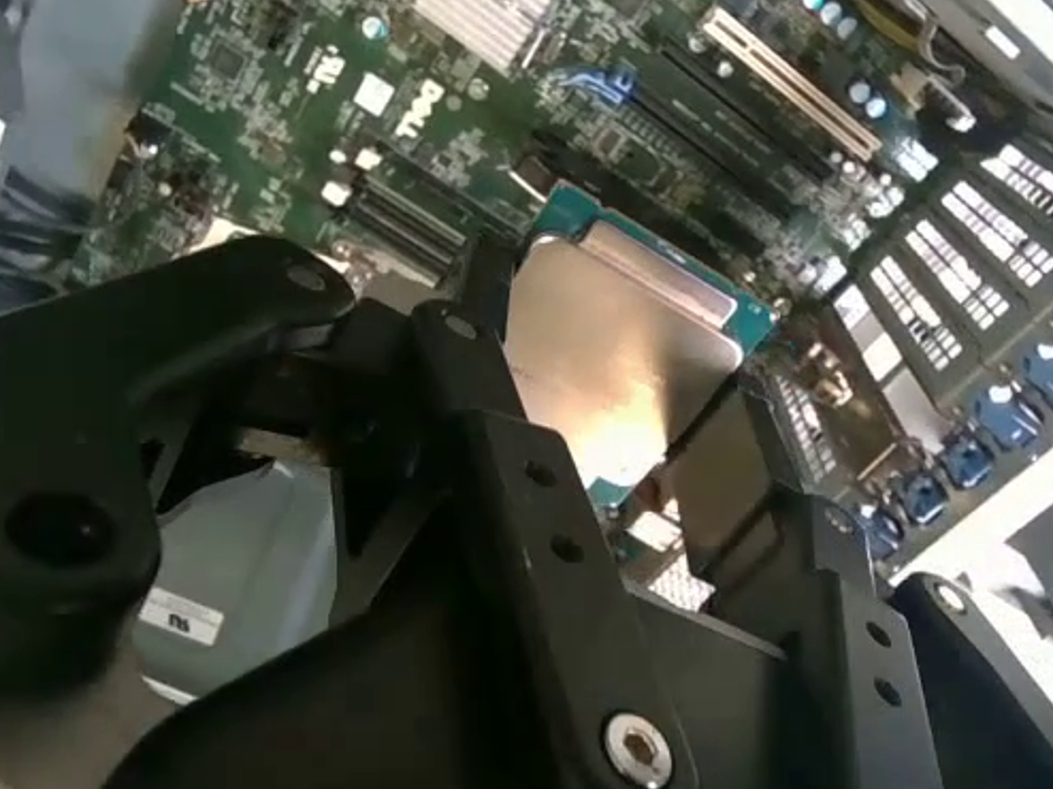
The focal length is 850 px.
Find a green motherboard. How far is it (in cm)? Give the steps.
Location: (374, 103)
Endpoints: (163, 69), (903, 88)
Span in the image = sqrt((903 - 163)^2 + (88 - 69)^2) = 740 px
True span: about 29.3 cm
Depth = focal length * true span / span in the image = 850 * 29.3 / 740 = 33.7 cm
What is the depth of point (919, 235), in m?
0.348
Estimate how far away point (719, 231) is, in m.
0.366
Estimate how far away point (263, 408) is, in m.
0.099
